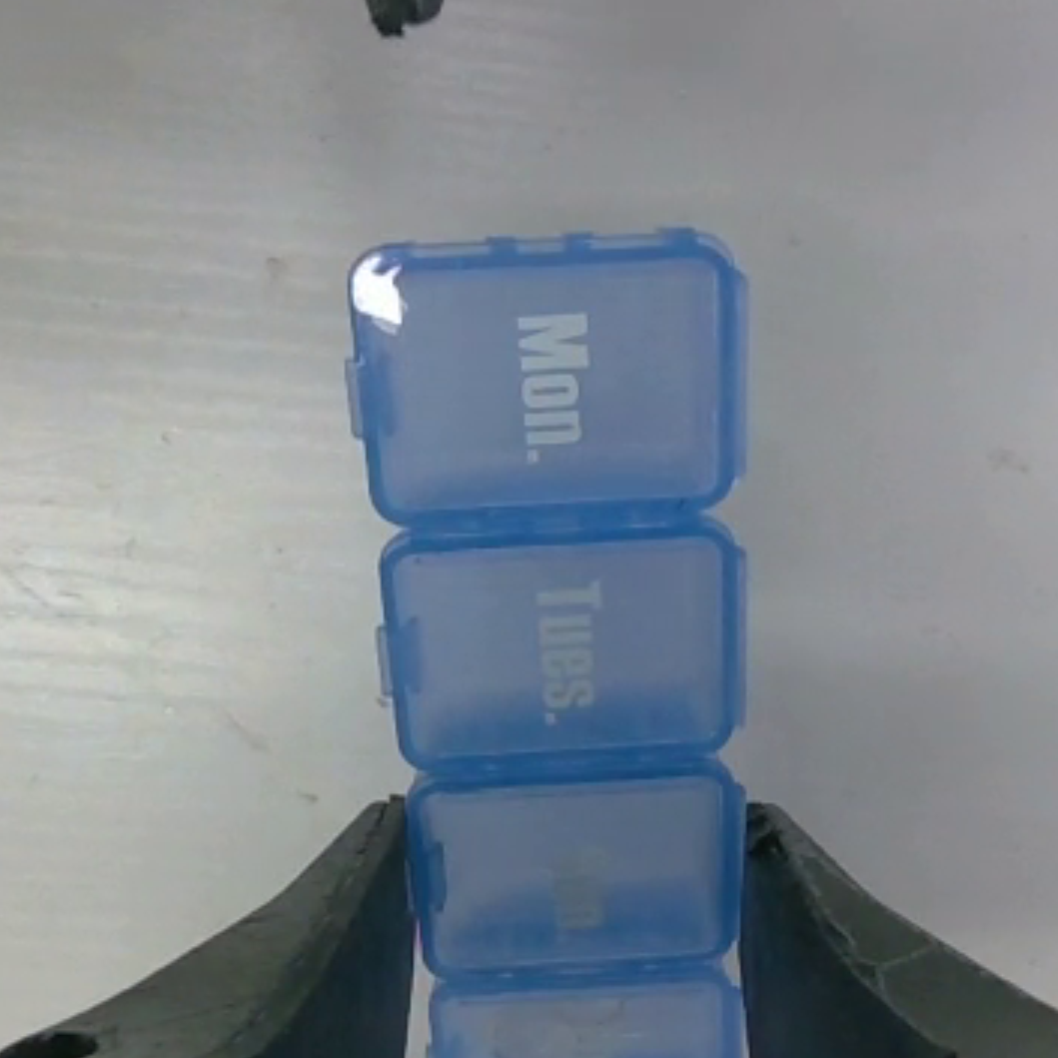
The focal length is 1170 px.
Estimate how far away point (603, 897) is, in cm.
13.8
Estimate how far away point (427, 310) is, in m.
0.12
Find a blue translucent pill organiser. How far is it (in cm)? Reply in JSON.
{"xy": [546, 388], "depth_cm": 11.8}
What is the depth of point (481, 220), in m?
0.18
